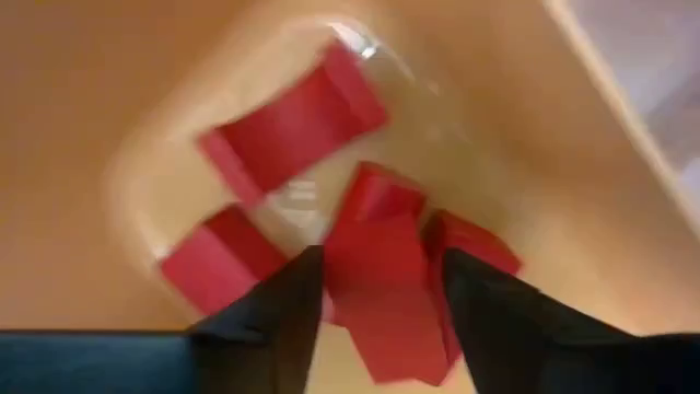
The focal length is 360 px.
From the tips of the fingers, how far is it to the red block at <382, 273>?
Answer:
6 mm.
